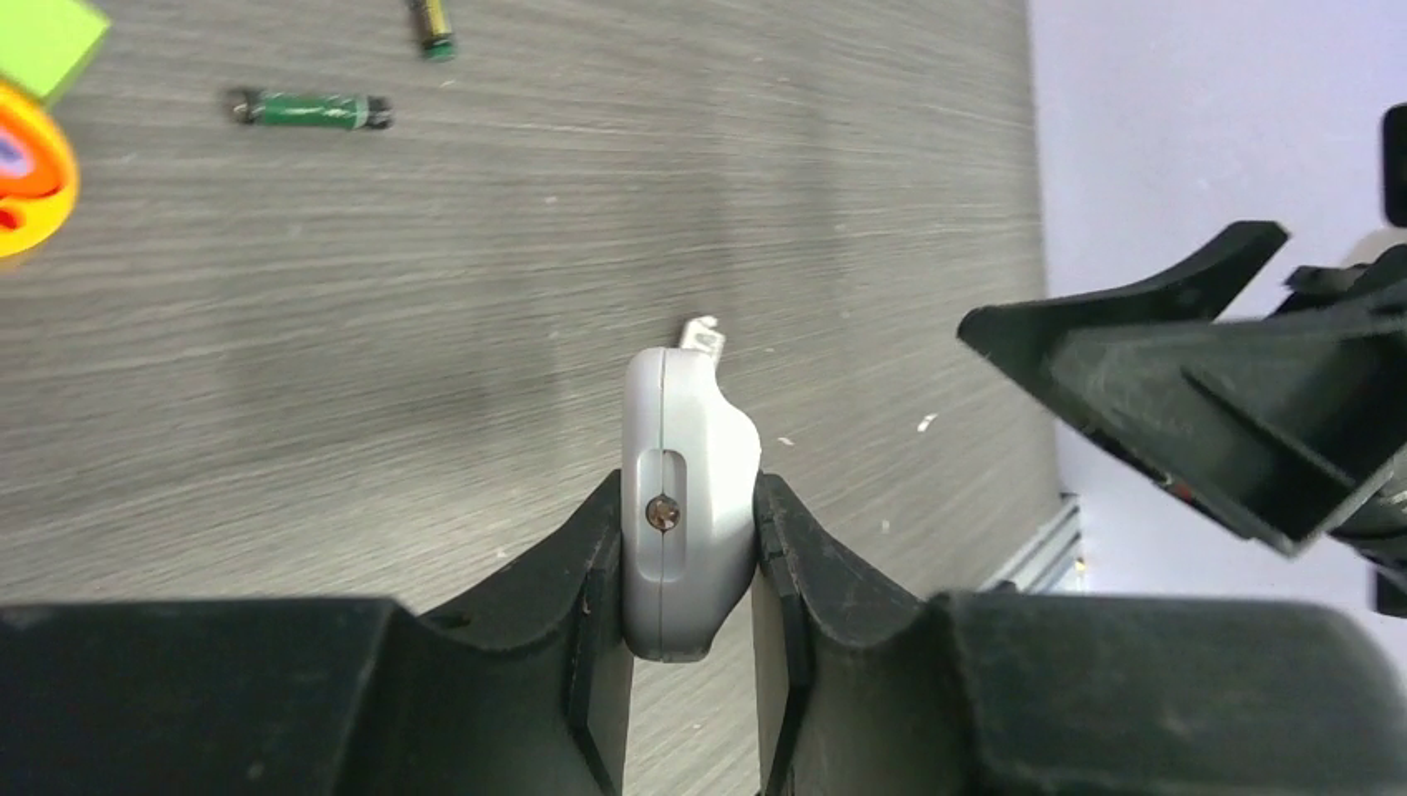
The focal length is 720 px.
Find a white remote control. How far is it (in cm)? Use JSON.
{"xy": [681, 498], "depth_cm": 10.6}
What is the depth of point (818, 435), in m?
0.415
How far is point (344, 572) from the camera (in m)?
0.224
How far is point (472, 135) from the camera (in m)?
0.257
